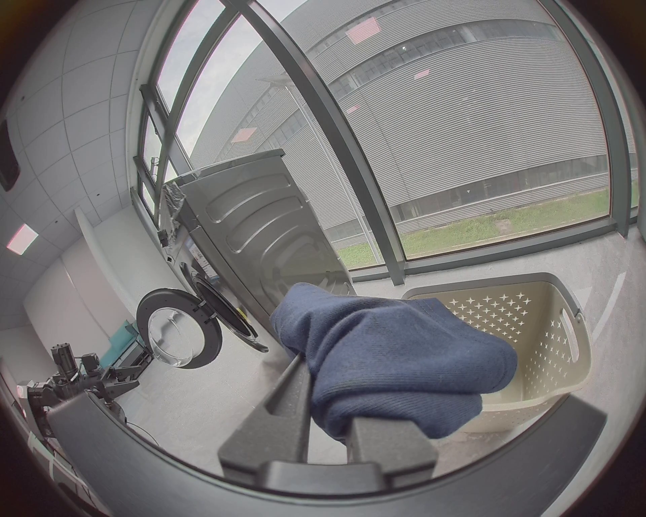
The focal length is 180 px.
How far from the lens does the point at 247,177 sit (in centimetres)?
42.2

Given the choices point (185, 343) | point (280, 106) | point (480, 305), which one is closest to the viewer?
point (480, 305)

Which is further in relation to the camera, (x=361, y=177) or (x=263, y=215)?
(x=361, y=177)

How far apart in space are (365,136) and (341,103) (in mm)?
203

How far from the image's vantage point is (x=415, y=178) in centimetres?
73.5

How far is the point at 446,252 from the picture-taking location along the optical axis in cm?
84.2

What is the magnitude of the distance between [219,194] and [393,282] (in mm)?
901

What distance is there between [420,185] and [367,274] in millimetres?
614

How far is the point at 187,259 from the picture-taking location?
0.404m

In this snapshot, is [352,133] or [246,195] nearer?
[246,195]

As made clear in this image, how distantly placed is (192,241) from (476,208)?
1.092m

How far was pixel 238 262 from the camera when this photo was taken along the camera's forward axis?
37.5 cm

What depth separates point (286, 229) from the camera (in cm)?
50.4

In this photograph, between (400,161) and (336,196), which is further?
(336,196)

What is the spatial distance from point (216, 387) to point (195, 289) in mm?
724

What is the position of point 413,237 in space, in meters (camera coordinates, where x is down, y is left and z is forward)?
(-0.112, -0.499, 0.906)

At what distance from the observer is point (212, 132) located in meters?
1.039

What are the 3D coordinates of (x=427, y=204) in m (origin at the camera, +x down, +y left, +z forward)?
(-0.266, -0.520, 0.775)

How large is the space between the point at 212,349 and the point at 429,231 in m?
1.266

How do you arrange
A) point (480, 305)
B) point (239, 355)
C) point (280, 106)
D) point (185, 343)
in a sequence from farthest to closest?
1. point (239, 355)
2. point (280, 106)
3. point (185, 343)
4. point (480, 305)

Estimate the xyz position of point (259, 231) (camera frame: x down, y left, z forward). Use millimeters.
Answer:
(-68, 163, 432)

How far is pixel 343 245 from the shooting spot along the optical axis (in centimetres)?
115.6

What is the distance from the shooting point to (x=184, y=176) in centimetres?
29.4
